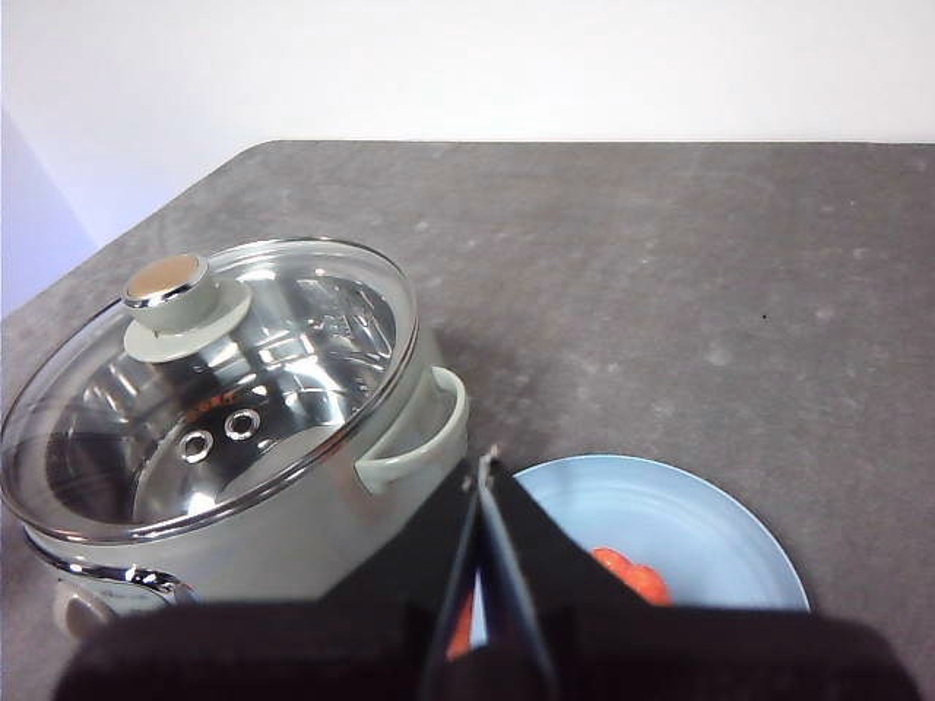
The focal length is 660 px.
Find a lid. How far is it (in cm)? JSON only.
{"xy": [238, 361], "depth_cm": 45.8}
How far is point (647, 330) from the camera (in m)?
0.518
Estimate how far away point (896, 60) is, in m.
0.597
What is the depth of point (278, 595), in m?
0.322
